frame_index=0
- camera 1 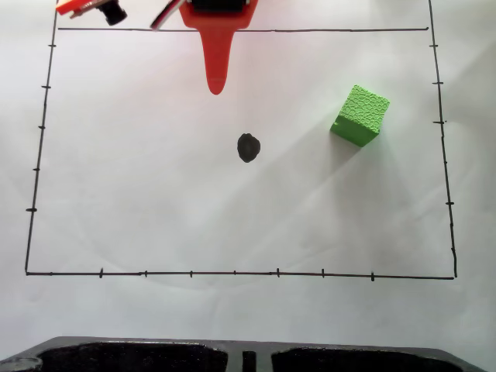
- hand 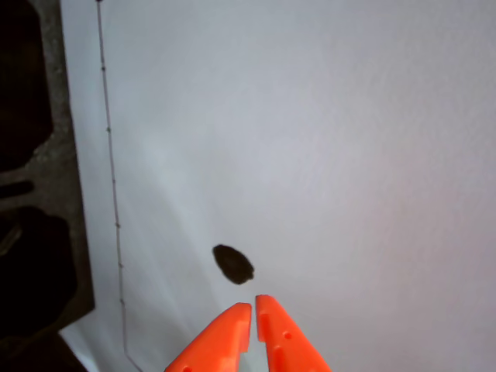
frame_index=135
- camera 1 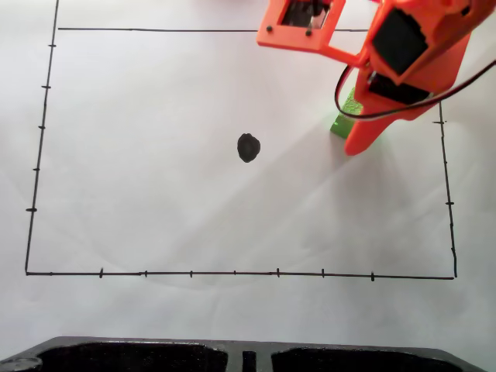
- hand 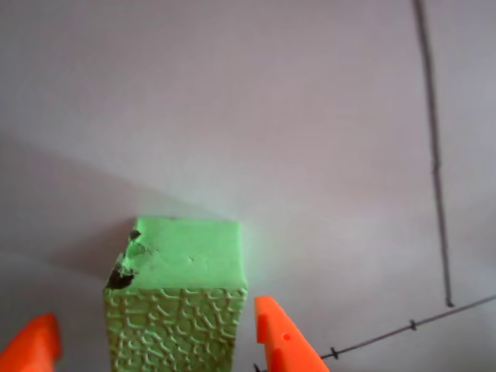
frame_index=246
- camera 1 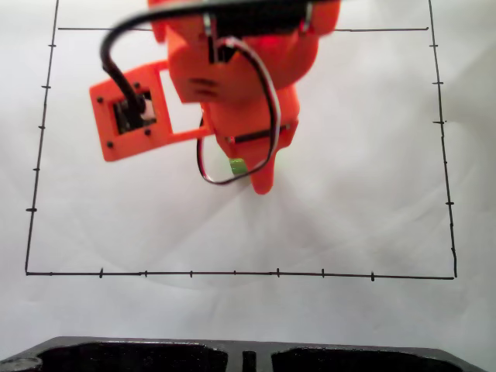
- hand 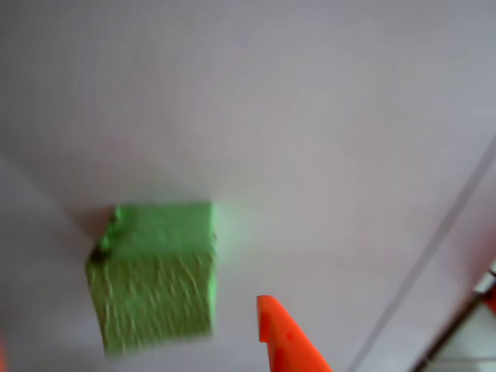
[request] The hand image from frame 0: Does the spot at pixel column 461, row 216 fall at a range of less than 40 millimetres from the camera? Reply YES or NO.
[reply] NO
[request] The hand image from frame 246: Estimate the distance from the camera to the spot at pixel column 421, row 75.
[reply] That's 90 millimetres.
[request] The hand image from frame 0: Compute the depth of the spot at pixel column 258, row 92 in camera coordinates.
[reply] About 99 millimetres.
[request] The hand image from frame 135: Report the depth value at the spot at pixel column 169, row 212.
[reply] Somewhere near 112 millimetres.
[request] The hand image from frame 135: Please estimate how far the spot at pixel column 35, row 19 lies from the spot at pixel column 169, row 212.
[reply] About 77 millimetres apart.
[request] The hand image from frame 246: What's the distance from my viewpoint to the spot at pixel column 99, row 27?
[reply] The spot at pixel column 99, row 27 sits about 72 millimetres away.
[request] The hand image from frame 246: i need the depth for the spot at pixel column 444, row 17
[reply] The depth is 83 millimetres.
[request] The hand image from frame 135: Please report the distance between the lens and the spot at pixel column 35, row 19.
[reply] It's about 81 millimetres away.
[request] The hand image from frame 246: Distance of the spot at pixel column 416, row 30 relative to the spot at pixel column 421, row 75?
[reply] They're about 15 millimetres apart.
